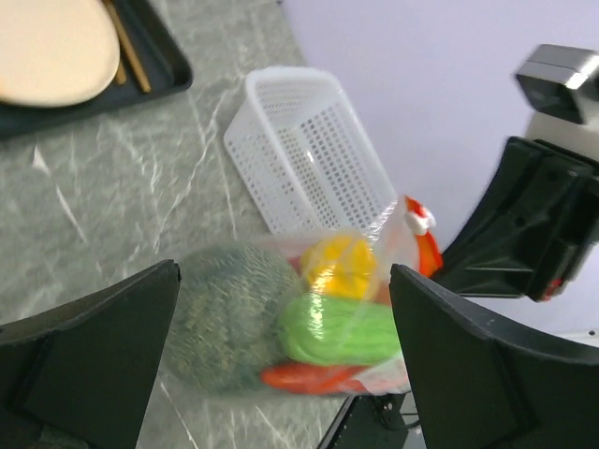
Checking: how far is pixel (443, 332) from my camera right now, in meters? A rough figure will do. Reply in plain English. From the lens, pixel (443, 332) is about 0.09 m away.
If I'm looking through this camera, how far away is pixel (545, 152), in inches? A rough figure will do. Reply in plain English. From the viewpoint of this photo, pixel (545, 152) is 9 in away.
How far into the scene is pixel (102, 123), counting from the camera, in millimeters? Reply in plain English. Measured from the camera, pixel (102, 123) is 379 mm away.
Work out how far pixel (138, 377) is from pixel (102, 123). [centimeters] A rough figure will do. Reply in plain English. The segment joining pixel (138, 377) and pixel (102, 123) has a length of 35 cm.
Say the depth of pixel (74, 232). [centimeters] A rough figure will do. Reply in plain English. Looking through the camera, pixel (74, 232) is about 32 cm away.
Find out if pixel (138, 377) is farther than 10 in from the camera Nope.
